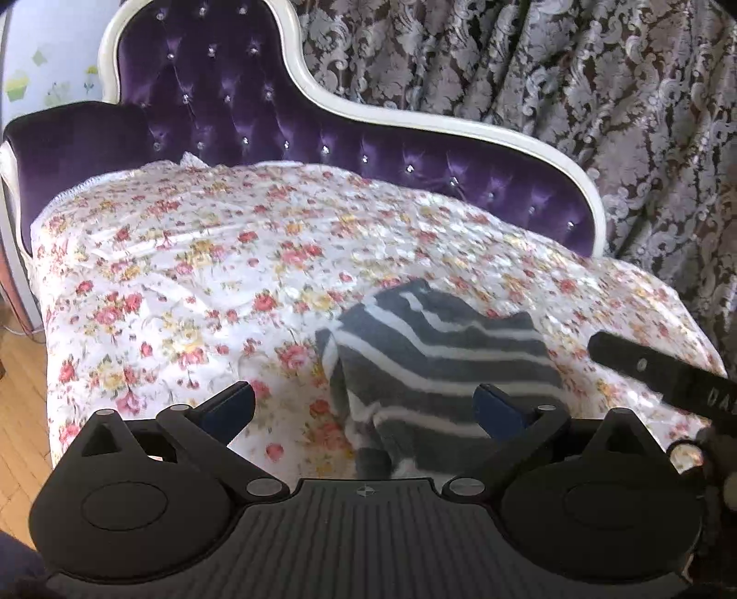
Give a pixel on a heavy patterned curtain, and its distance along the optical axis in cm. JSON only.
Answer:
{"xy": [576, 84], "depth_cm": 50.0}

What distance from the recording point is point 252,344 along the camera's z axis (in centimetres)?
28.6

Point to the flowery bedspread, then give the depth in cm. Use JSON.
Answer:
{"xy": [184, 258], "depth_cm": 34.7}

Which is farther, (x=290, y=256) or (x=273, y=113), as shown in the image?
(x=273, y=113)

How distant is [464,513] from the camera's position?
5.3 centimetres

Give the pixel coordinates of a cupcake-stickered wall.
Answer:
[41, 55]

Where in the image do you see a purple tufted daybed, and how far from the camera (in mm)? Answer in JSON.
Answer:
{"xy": [221, 106], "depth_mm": 627}

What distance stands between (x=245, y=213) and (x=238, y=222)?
0.113 ft

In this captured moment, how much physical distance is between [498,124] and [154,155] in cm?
76.4

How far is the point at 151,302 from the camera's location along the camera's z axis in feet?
0.962

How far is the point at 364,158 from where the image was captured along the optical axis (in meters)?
0.685

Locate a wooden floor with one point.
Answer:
[18, 406]

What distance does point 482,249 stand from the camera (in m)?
0.522

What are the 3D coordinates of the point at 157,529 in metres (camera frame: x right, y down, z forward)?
(-0.036, 0.038, 0.042)

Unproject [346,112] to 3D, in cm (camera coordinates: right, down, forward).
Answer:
(-3.8, -42.8, 66.7)

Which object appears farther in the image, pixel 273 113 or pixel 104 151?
pixel 273 113

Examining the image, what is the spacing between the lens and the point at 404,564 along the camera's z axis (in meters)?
0.042

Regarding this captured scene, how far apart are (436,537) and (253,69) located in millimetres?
835

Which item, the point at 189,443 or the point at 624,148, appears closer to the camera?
the point at 189,443

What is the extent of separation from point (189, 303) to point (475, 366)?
0.868 ft

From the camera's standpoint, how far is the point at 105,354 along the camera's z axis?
238mm

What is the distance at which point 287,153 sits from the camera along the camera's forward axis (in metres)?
0.698
